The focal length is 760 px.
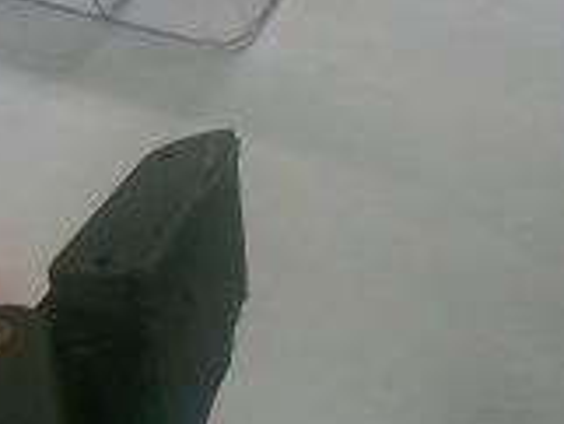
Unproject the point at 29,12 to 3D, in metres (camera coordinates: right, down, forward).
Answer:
(-0.071, -0.058, 0.232)

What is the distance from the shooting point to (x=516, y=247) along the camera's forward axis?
0.160m

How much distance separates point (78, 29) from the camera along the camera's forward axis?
0.734 feet

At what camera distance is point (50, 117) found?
20.9 cm

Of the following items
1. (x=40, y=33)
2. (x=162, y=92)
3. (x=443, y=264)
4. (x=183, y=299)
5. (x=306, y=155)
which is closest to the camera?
(x=183, y=299)

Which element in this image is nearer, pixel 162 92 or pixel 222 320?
pixel 222 320

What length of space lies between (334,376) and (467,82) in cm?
8.0

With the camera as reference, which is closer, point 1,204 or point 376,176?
point 376,176

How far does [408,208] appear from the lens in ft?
0.561

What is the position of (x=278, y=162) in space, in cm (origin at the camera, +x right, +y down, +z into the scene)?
(0.0, -1.2, 18.5)

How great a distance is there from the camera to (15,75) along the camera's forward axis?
0.720 feet

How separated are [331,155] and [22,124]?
0.083 meters

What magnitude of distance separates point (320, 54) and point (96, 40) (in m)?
0.064

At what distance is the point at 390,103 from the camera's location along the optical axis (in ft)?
0.612

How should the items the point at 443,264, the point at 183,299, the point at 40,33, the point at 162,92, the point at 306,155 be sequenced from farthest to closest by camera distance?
the point at 40,33, the point at 162,92, the point at 306,155, the point at 443,264, the point at 183,299

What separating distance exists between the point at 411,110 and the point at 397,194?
0.024 metres

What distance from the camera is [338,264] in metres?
0.168

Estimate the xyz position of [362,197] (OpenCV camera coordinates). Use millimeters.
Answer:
(19, -3, 175)

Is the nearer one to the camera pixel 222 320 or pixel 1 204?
pixel 222 320

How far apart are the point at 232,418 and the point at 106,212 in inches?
3.30

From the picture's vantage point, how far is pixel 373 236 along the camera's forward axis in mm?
170

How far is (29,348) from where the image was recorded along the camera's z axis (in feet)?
0.234

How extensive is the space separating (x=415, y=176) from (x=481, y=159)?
0.016 metres
